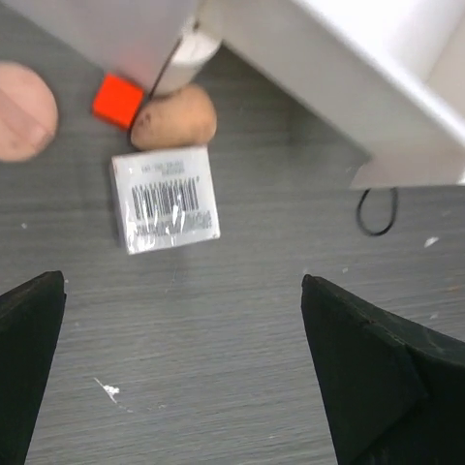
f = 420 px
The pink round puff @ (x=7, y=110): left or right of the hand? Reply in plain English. The pink round puff @ (x=7, y=110) is positioned to the gripper's left.
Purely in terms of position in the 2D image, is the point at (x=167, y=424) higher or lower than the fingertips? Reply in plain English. The point at (x=167, y=424) is lower in the 2D image.
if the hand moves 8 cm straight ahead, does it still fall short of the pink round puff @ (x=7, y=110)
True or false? true
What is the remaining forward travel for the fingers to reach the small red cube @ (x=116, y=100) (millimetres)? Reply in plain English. The gripper's remaining advance to be level with the small red cube @ (x=116, y=100) is 148 mm.
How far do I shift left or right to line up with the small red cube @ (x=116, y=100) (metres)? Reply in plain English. The lateral offset of the small red cube @ (x=116, y=100) from the gripper fingertips is 0.042 m to the left.
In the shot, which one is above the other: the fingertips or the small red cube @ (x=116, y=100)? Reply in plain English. In the shot, the small red cube @ (x=116, y=100) is above the fingertips.
